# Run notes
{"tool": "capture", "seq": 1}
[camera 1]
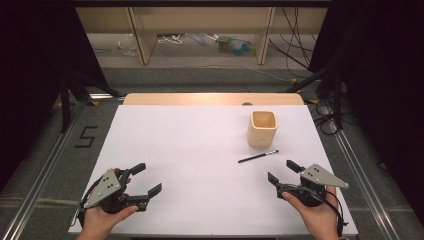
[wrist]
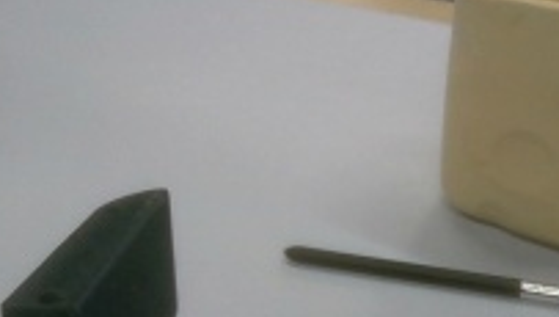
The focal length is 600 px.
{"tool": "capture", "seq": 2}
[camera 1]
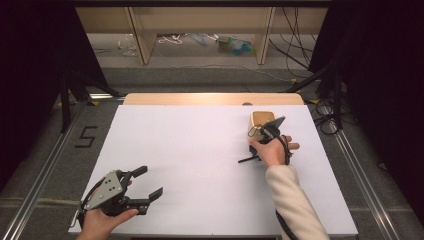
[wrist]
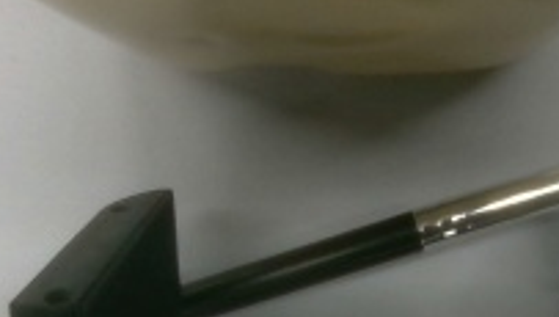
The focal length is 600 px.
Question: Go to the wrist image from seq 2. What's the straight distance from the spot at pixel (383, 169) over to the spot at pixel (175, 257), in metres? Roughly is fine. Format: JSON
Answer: {"answer_m": 0.04}

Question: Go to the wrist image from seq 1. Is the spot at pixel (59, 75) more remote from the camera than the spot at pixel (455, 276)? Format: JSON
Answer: {"answer": true}

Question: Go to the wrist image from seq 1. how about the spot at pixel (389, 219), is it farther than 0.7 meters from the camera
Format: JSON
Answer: {"answer": false}

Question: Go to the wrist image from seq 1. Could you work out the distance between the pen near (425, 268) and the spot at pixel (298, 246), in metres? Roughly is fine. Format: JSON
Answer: {"answer_m": 0.06}

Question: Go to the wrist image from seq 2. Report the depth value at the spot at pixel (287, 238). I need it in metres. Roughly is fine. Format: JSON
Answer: {"answer_m": 0.11}

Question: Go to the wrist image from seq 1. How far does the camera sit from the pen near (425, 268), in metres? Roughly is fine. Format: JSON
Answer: {"answer_m": 0.25}

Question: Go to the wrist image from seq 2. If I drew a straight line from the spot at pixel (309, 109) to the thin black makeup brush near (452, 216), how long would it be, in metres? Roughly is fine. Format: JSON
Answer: {"answer_m": 0.03}

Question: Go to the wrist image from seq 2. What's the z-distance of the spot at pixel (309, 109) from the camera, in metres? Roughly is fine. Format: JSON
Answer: {"answer_m": 0.11}

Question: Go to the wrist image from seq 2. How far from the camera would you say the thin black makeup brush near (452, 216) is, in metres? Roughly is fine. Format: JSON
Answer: {"answer_m": 0.11}

